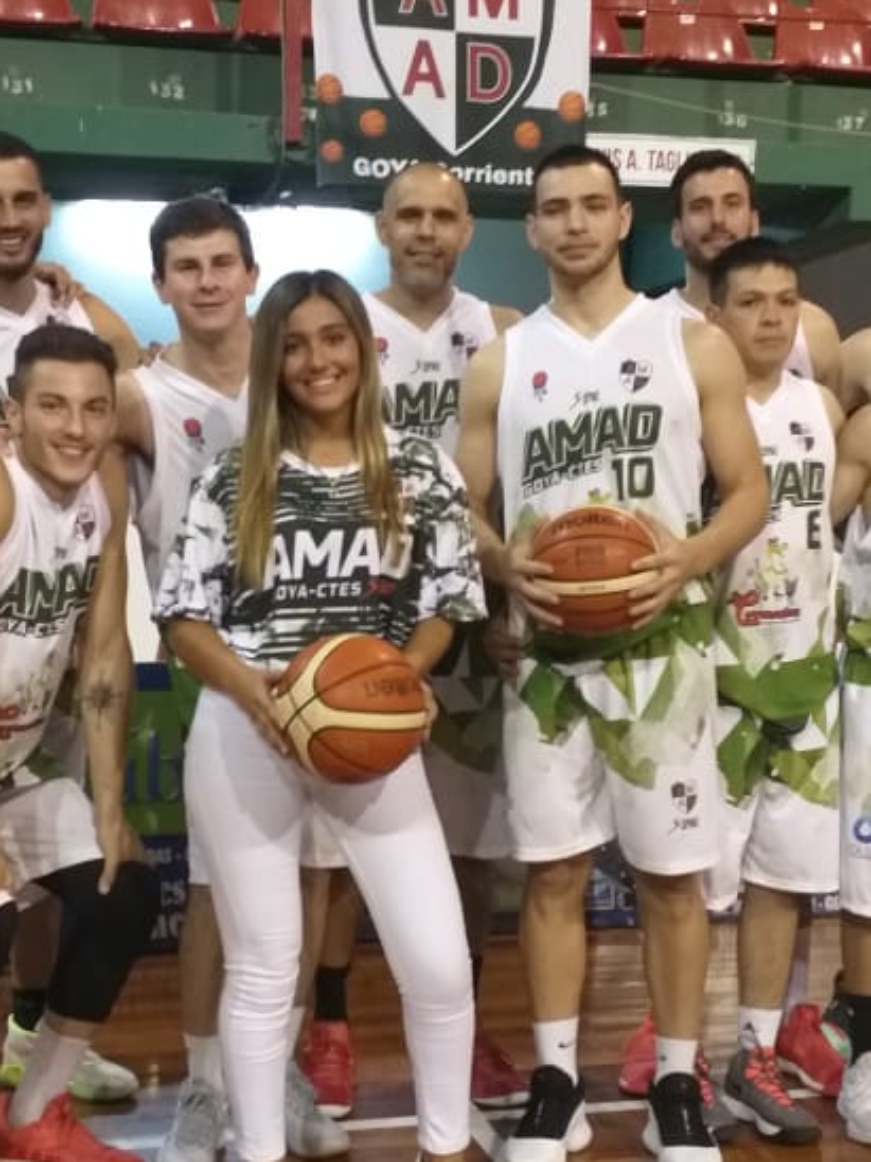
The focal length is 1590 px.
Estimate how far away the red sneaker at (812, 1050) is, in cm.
368.6
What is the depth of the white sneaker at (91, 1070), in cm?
359.8
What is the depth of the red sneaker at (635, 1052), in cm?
363.1
